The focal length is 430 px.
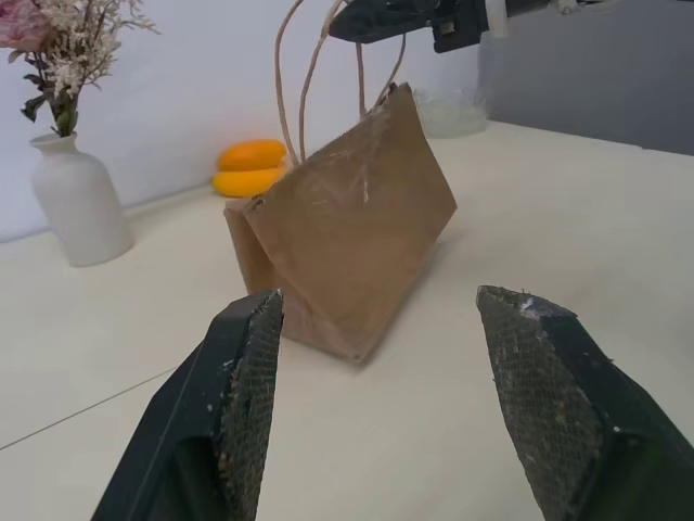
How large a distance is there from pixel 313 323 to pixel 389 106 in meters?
0.18

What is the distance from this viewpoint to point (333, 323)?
0.28 meters

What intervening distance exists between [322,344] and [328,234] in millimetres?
78

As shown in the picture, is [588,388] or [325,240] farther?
[325,240]

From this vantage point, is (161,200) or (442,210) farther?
(161,200)

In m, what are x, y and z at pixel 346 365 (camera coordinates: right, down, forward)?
(0.001, 0.073, 0.306)

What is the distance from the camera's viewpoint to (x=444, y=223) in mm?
381

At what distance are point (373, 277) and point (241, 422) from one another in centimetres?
24.7

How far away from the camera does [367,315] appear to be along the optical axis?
0.30m

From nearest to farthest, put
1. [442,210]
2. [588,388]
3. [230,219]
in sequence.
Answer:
[588,388], [230,219], [442,210]

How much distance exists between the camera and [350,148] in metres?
0.31

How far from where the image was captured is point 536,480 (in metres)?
0.08

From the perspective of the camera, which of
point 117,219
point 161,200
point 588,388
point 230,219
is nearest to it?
point 588,388

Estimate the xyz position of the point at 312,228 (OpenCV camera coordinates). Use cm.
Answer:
(-2.1, -2.2, 28.1)

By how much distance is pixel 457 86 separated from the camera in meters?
0.88

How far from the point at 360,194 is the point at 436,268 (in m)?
0.13

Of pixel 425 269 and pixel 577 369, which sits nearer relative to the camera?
pixel 577 369

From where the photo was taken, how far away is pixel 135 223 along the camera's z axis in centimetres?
59.6

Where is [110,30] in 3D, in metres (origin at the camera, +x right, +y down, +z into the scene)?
(-0.238, -0.235, 0.428)

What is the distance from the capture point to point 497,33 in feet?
0.80

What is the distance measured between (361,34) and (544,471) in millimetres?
272

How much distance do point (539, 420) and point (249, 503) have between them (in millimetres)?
52

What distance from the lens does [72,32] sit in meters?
0.39
